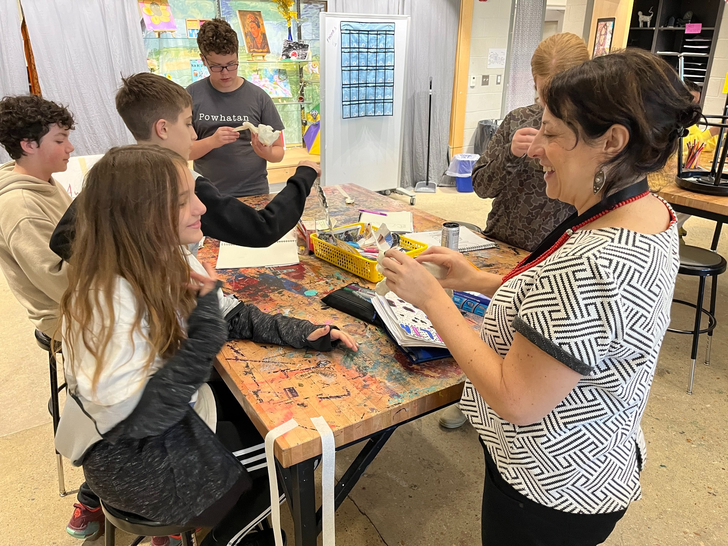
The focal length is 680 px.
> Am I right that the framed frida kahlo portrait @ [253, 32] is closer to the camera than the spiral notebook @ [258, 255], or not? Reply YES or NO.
NO
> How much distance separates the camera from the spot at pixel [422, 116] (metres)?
Its depth is about 5.028 metres.
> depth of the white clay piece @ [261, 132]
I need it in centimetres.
The white clay piece @ [261, 132] sits about 236.3 centimetres away.
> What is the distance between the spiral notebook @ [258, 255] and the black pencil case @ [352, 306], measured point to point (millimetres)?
It's about 482 millimetres.
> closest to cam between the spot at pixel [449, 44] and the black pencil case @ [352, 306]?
Looks like the black pencil case @ [352, 306].
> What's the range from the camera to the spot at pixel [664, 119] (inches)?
The camera is 44.9 inches from the spot at pixel [664, 119].
